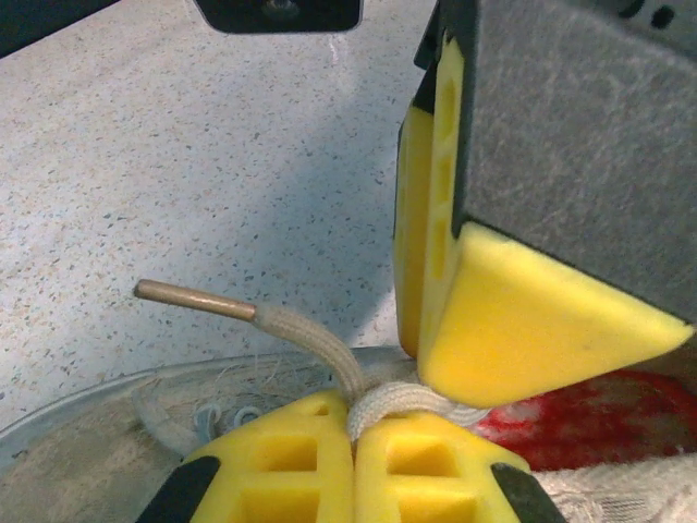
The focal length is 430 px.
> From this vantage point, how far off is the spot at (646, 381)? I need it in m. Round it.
Approx. 0.12 meters.
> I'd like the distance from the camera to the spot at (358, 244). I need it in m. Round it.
Approx. 0.23 meters.
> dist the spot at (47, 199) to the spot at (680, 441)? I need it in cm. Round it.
Approx. 33 centimeters.
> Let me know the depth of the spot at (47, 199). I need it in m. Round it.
Approx. 0.27 meters.
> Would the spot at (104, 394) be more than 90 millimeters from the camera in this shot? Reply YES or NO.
YES.
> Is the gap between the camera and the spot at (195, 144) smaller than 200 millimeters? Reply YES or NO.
NO.
